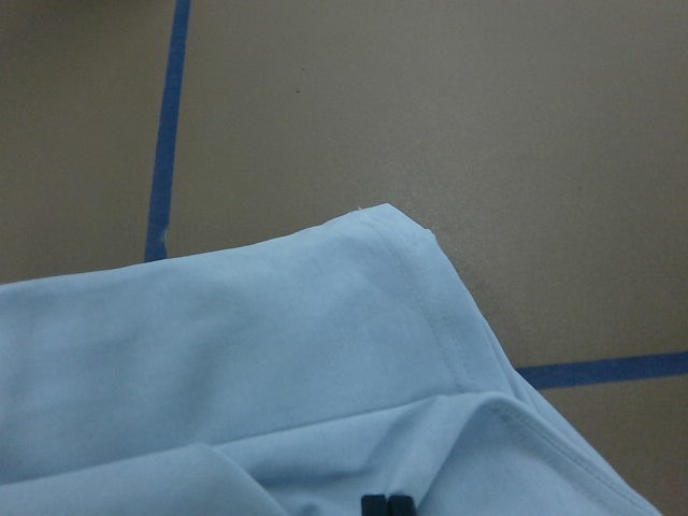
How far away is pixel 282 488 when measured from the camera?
0.572ft

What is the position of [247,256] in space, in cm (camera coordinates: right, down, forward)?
(-4.4, 0.0, 22.5)

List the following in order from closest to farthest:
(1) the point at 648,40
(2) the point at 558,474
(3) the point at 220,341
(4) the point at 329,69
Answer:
(2) the point at 558,474 < (3) the point at 220,341 < (4) the point at 329,69 < (1) the point at 648,40

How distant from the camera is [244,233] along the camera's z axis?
0.242 m

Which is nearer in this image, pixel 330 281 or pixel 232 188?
pixel 330 281

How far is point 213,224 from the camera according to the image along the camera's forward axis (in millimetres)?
244

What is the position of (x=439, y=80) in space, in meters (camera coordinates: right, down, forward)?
(0.059, -0.111, 0.312)

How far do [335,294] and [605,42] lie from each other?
0.908 ft

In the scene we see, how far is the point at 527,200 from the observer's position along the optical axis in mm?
261

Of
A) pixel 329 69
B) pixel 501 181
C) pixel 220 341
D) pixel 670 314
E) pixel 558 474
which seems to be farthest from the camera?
pixel 329 69

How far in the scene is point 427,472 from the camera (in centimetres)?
17.1

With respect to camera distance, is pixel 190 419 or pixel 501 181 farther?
pixel 501 181

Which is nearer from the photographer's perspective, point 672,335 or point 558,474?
point 558,474

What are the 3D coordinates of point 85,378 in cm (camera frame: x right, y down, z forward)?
(-10.2, 4.8, 19.4)

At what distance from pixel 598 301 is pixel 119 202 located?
0.771 ft

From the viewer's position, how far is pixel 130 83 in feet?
0.979

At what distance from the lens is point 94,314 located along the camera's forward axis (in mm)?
207

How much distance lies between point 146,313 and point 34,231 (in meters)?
0.080

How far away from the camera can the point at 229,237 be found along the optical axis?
240mm

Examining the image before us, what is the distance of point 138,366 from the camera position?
7.77 inches

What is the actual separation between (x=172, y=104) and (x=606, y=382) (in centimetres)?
26.6

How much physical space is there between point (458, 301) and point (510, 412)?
4.9 cm

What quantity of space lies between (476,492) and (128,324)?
150 mm
